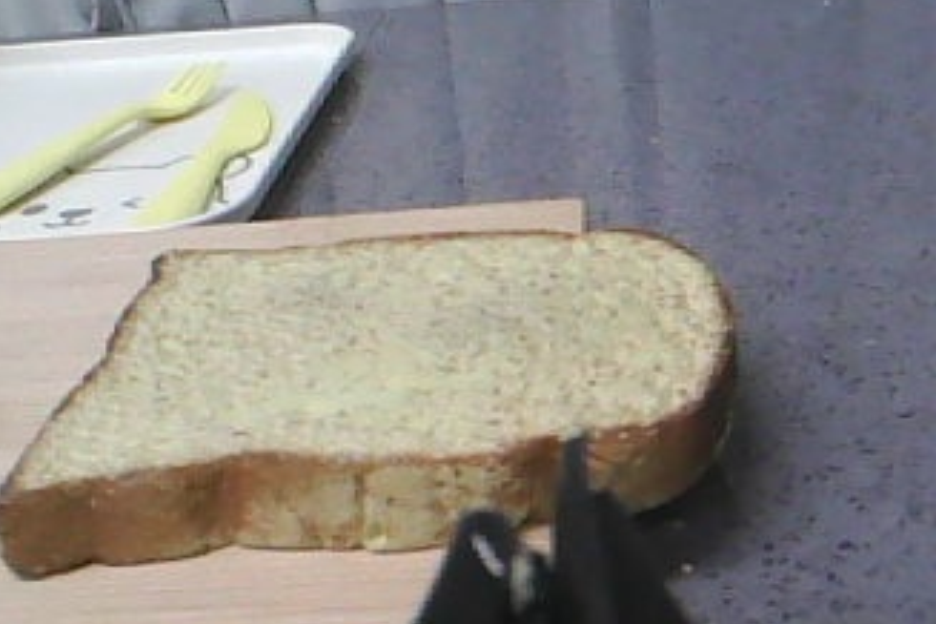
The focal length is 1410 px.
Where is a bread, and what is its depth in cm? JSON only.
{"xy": [382, 376], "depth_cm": 29.4}
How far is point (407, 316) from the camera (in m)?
0.319
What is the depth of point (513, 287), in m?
0.327
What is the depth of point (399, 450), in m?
0.264
